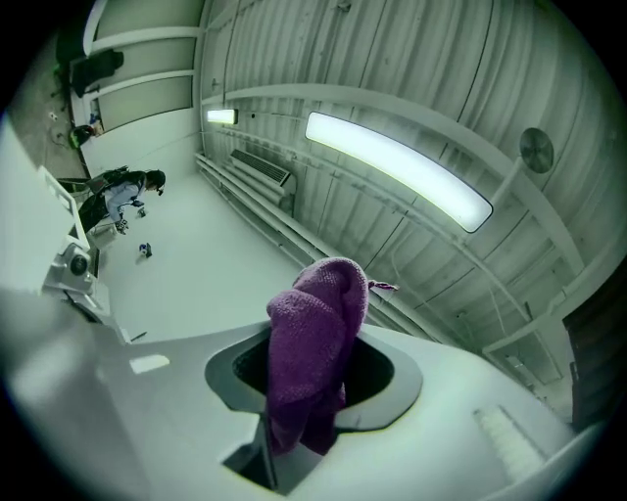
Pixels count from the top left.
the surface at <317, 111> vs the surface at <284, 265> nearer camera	The surface at <317, 111>.
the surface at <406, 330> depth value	44.2 inches.
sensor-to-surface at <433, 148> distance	28.2 inches.
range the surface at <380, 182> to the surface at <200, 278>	80.4 inches.
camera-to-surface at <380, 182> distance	43.0 inches.
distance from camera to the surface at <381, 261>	56.9 inches.
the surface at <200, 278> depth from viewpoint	55.5 inches.
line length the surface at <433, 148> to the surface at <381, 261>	43.0 inches.
